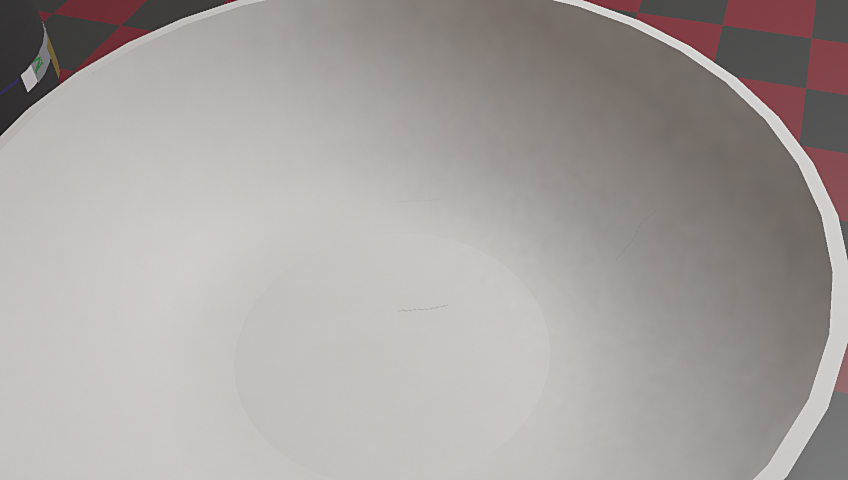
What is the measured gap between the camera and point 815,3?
30.9 centimetres

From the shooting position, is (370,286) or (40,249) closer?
(40,249)

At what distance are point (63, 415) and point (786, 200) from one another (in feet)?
0.484

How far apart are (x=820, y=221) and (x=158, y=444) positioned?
0.445ft

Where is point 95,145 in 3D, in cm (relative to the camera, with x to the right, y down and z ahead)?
(-7.6, -2.2, 21.7)

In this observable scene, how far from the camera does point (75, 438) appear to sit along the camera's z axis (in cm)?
17.7

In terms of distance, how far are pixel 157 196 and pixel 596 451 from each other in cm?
11.9

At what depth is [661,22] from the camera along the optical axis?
30.5cm

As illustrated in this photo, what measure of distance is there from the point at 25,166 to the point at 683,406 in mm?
146

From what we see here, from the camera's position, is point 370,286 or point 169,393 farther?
point 370,286

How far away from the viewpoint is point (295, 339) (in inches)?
8.39

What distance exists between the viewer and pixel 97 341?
0.200m

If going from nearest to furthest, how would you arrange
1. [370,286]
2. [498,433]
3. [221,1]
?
[498,433] < [370,286] < [221,1]

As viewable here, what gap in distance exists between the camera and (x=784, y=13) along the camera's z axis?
30.6 cm

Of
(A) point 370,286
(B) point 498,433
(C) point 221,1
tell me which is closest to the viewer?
(B) point 498,433

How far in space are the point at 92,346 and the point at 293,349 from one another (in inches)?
1.69

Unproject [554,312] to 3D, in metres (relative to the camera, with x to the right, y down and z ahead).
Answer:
(0.030, 0.017, 0.215)

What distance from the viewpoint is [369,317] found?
21.7 cm

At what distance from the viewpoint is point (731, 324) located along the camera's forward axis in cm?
18.5

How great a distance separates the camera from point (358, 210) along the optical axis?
0.790 feet

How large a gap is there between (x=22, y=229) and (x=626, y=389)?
132mm

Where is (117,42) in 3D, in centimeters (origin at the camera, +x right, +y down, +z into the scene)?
(-10.2, -6.5, 30.9)

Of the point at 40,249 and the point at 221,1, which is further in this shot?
the point at 221,1
